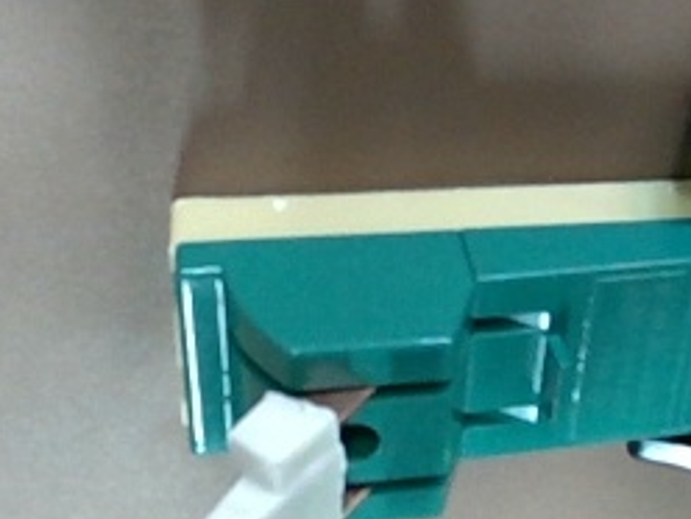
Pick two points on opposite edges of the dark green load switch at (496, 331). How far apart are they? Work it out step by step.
Real span ≈ 5.0 cm
Opposite edges: (491, 186), (502, 454)
Apparent span = √((502 - 491)² + (454 - 186)²) = 268 px
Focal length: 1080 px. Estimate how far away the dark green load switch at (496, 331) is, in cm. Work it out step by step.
Depth = focal length × real span / apparent span = 1080 × 5.0 / 268 = 20.1 cm
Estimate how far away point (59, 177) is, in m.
0.20
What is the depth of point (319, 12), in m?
0.19
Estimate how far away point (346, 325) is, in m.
0.17
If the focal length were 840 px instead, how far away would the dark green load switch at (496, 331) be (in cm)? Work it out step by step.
Depth = focal length × real span / apparent span = 840 × 5.0 / 268 = 15.7 cm
